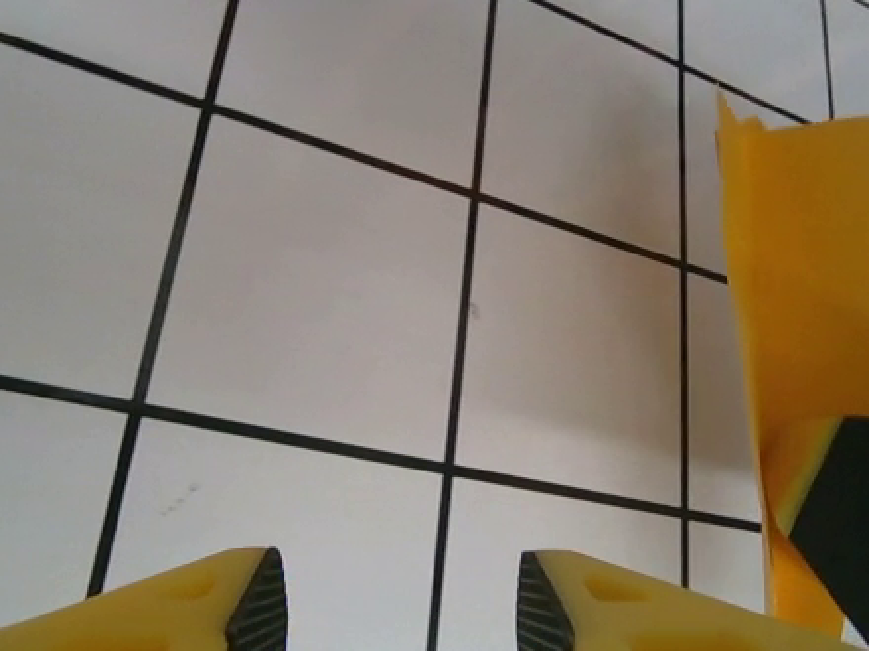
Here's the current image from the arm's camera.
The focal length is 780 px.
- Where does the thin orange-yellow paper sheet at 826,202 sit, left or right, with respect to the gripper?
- Right.
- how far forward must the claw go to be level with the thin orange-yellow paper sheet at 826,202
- 5.8 inches.
